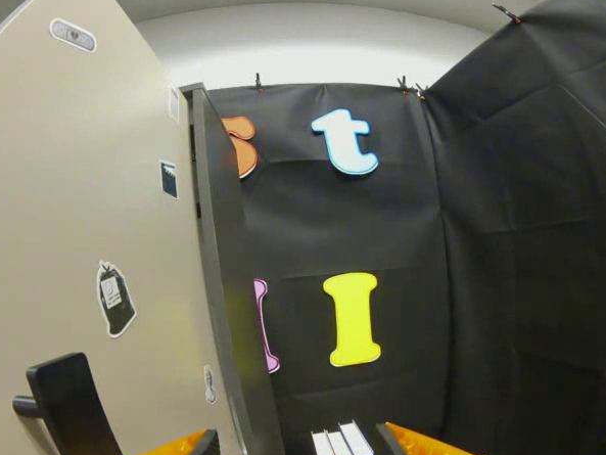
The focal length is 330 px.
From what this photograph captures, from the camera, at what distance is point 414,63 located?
1.220m

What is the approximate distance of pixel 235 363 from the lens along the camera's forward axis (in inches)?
15.42

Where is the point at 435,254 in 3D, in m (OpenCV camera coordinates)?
(0.426, 0.084, 1.017)

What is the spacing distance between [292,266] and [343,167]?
0.386 metres

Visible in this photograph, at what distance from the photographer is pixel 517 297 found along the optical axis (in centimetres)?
73.4

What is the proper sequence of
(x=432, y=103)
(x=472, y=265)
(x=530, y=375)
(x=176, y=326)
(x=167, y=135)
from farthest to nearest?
(x=432, y=103) > (x=472, y=265) > (x=530, y=375) > (x=167, y=135) > (x=176, y=326)

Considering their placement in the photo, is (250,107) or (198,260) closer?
(198,260)

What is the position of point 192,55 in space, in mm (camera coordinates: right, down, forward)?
(-417, -812, 1122)

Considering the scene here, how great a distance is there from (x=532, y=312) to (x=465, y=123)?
66.8 cm

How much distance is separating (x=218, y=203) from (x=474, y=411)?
99.2cm

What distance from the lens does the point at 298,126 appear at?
3.405ft

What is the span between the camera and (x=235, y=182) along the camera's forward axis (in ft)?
2.108

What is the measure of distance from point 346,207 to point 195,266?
0.680 m

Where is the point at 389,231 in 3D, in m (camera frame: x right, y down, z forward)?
(0.266, 0.008, 1.011)

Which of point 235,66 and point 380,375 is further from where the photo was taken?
point 235,66

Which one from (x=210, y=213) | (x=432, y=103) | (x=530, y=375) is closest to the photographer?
(x=210, y=213)

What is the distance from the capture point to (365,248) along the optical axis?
0.987 metres

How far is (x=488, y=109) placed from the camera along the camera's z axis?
32.29 inches

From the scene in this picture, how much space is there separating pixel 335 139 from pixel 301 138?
10.7cm

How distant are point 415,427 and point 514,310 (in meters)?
0.576

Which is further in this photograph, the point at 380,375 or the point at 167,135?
the point at 380,375

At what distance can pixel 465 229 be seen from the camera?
94.8cm

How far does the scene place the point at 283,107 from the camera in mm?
1045
